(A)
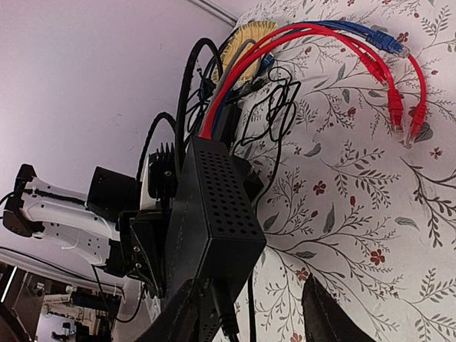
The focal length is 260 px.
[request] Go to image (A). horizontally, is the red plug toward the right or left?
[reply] right
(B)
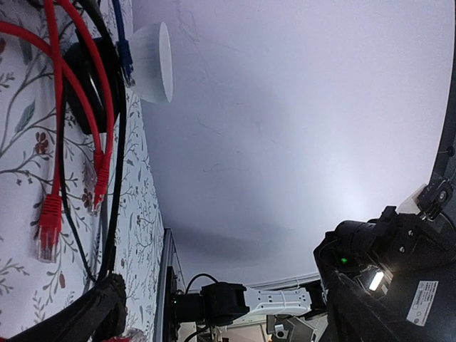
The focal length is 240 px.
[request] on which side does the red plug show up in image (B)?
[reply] left
